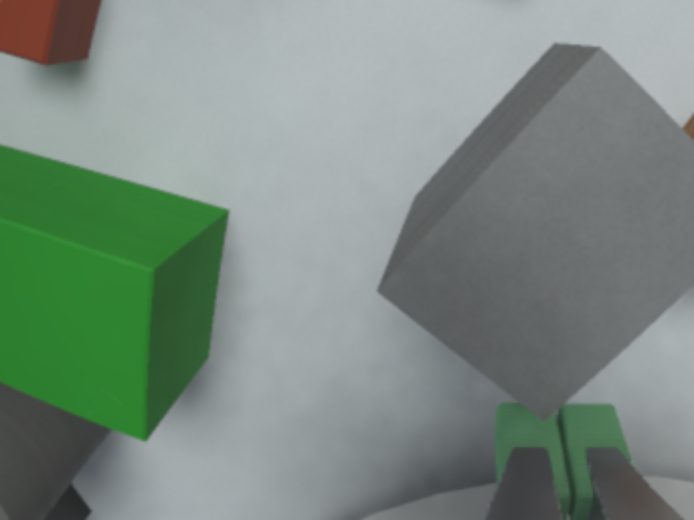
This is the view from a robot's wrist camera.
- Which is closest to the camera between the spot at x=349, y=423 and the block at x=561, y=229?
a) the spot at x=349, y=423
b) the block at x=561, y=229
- b)
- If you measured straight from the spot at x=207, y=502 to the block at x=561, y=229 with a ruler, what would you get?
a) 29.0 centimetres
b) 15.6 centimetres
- b)
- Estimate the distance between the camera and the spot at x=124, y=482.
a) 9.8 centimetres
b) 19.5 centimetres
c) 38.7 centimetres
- b)
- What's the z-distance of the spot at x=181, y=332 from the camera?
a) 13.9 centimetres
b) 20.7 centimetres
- a)
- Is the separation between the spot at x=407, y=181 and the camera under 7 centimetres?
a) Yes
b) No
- b)
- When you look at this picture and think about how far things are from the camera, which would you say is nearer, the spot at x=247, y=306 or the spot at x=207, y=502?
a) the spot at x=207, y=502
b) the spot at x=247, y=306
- b)
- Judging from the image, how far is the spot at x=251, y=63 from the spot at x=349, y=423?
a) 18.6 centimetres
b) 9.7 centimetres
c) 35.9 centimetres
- b)
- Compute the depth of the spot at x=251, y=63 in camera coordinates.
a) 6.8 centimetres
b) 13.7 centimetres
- b)
